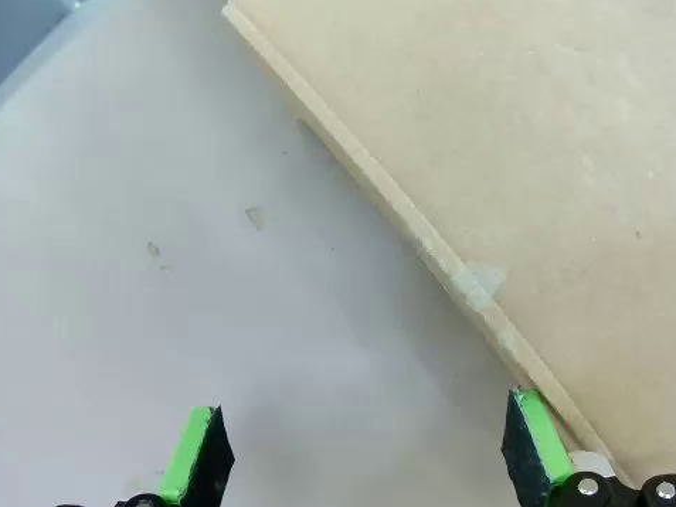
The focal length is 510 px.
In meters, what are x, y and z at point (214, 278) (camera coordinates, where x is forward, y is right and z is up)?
(0.257, -0.063, -0.013)

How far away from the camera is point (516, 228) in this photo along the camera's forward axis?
0.122 meters

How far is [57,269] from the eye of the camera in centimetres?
27.5

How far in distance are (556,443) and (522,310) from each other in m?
0.035

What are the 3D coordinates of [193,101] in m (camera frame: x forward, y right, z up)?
(0.273, -0.081, 0.086)

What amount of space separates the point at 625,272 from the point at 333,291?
0.505ft

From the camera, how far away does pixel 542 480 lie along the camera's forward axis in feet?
0.329

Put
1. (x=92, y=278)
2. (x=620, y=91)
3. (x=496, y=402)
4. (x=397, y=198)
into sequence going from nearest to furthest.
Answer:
(x=620, y=91) < (x=397, y=198) < (x=496, y=402) < (x=92, y=278)

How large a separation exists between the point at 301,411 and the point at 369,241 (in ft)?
0.291

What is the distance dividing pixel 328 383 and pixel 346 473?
0.046 meters

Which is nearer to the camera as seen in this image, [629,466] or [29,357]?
[629,466]

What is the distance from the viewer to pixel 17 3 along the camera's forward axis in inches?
51.78

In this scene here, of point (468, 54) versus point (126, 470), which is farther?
point (126, 470)

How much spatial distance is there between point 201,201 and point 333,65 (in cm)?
14.5

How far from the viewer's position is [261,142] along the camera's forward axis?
0.859 feet

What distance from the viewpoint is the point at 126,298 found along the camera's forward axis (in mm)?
264

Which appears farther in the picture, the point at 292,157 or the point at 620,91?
the point at 292,157

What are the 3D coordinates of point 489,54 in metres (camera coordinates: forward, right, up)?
(0.116, 0.037, 0.049)

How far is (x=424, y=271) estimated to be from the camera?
241 millimetres

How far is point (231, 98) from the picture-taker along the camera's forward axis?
10.57 inches

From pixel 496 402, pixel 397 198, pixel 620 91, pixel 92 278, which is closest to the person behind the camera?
pixel 620 91

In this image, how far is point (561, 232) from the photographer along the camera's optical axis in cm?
11.6

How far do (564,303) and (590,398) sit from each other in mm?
27
